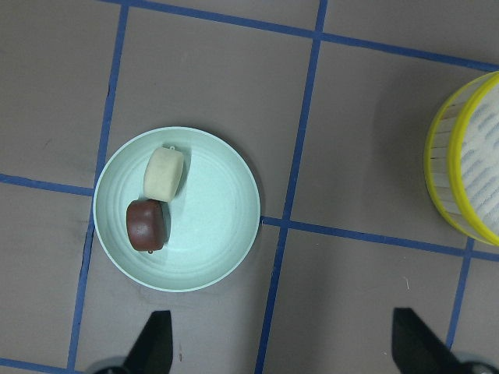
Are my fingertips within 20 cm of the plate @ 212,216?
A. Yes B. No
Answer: B.
